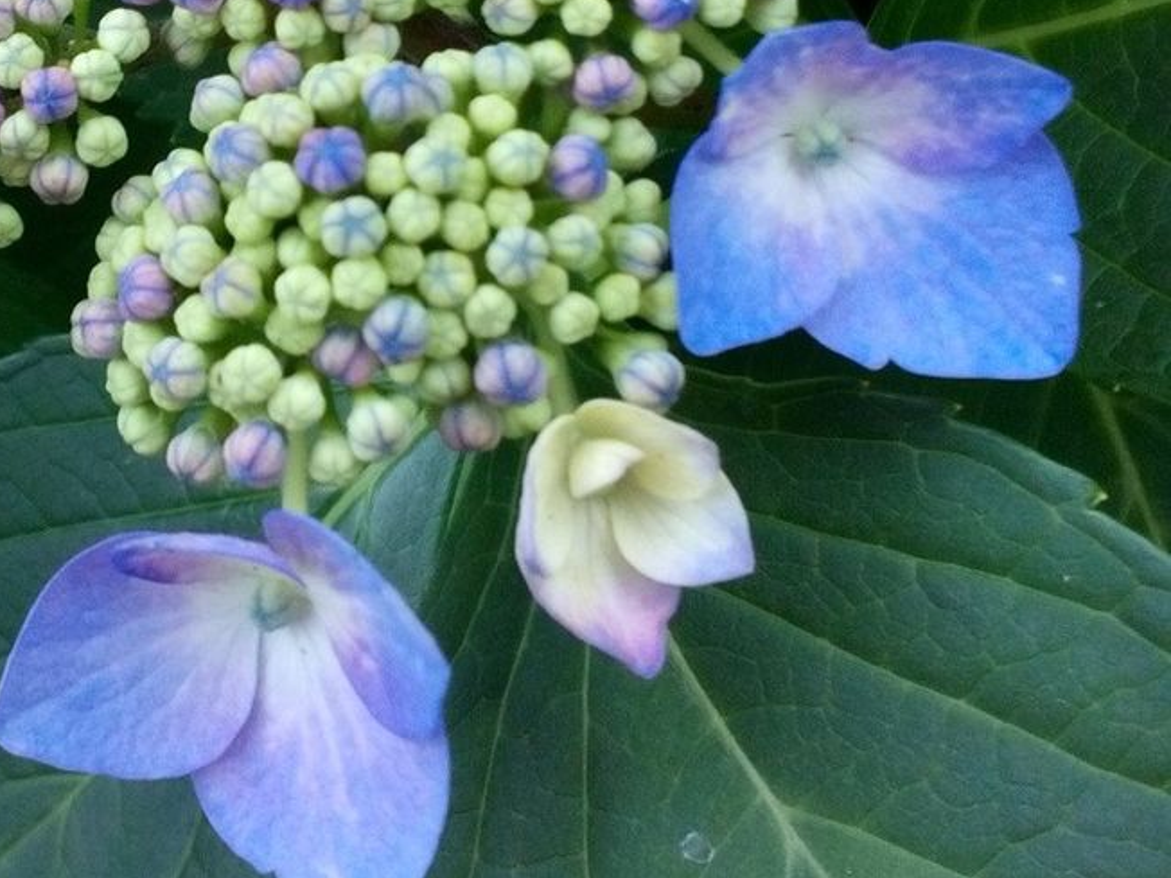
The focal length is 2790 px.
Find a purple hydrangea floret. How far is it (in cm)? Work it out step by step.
Pixel: (248, 701)
Edge pixels: (47, 584), (442, 814)
Apparent size = sqrt((442 - 47)^2 + (814 - 584)^2) = 457 px
Actual size ≈ 3.2 cm
Distance from the camera = focal length * actual size / apparent size = 2790 * 3.2 / 457 = 19.5 cm
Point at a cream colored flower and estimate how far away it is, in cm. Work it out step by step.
Pixel: (625, 525)
Edge pixels: (620, 399), (633, 668)
Apparent size = sqrt((633 - 620)^2 + (668 - 399)^2) = 269 px
Actual size ≈ 1.8 cm
Distance from the camera = focal length * actual size / apparent size = 2790 * 1.8 / 269 = 18.7 cm
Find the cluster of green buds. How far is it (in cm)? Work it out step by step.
Pixel: (378, 264)
Edge pixels: (76, 333), (658, 194)
Apparent size = sqrt((658 - 76)^2 + (333 - 194)^2) = 598 px
Actual size ≈ 4.1 cm
Distance from the camera = focal length * actual size / apparent size = 2790 * 4.1 / 598 = 19.1 cm
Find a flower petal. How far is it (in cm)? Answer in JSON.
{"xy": [327, 789], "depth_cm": 19.3}
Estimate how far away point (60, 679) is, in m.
0.192
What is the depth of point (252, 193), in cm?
18.8
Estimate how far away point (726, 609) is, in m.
0.221
